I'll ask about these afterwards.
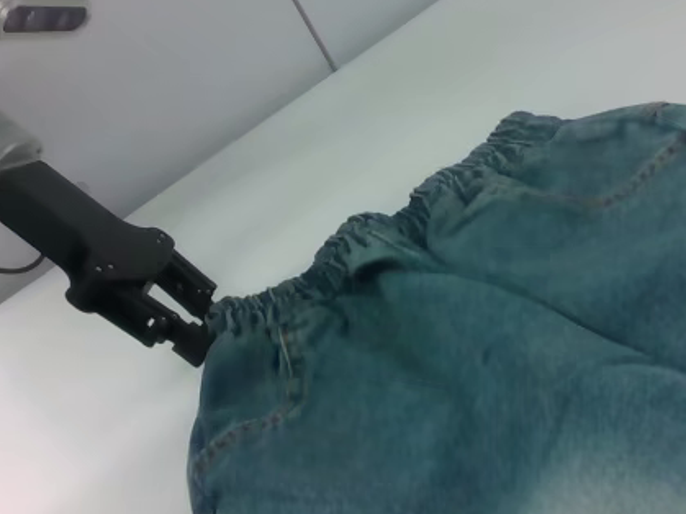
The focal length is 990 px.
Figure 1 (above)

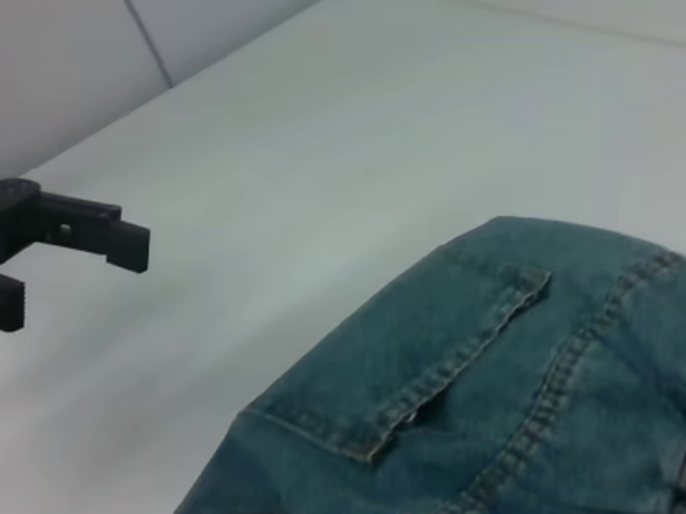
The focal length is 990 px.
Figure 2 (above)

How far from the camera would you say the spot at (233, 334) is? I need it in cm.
53 cm
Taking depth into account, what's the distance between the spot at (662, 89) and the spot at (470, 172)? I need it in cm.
12 cm
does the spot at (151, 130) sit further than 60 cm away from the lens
yes
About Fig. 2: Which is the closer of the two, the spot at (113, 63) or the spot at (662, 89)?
the spot at (662, 89)
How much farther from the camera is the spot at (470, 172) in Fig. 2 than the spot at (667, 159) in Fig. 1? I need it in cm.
10 cm
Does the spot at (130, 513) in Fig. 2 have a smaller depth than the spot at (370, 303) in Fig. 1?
yes
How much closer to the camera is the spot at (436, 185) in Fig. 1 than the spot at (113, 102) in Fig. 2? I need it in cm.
31 cm
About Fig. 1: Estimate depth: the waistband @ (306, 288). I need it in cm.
54 cm
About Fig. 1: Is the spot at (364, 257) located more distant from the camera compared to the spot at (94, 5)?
no
